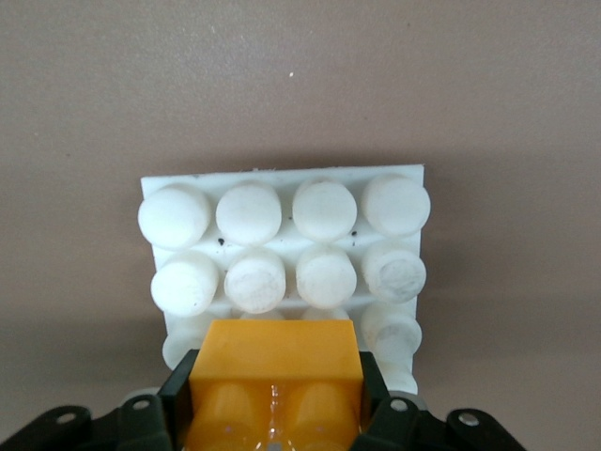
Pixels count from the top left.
Is it the surface at 372,49 or the yellow block seen at 278,363 that's closer to the camera? Return JSON.
Answer: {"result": "yellow block seen at 278,363"}
Is it the surface at 282,386 or the surface at 136,377 that's closer to the camera? Return JSON.
Answer: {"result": "surface at 282,386"}
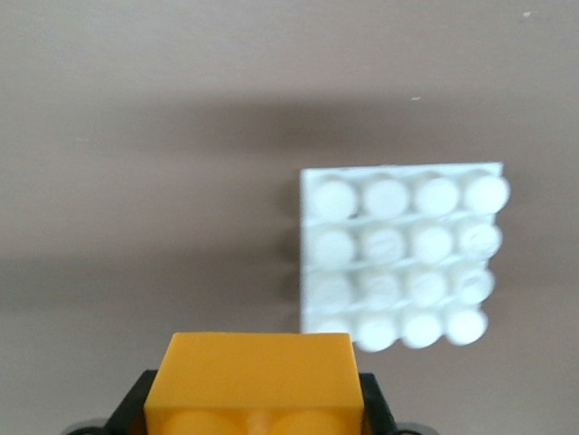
Is it the yellow block seen at 252,402 or the surface at 420,277 that's closer to the camera? Return JSON.
Answer: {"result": "yellow block seen at 252,402"}
Is it the surface at 226,309 or the surface at 33,54 that's closer to the camera? Return JSON.
Answer: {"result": "surface at 33,54"}
